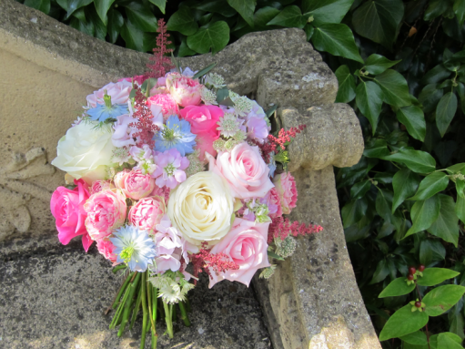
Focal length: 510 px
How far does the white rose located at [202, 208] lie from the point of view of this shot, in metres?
0.501 metres

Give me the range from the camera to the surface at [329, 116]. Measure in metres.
0.619 metres

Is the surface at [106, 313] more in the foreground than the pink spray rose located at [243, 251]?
no

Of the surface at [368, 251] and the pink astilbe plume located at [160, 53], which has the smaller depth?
the pink astilbe plume located at [160, 53]

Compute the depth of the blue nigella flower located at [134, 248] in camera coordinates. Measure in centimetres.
50.7 centimetres

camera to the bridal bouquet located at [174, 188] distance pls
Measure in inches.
20.5 inches

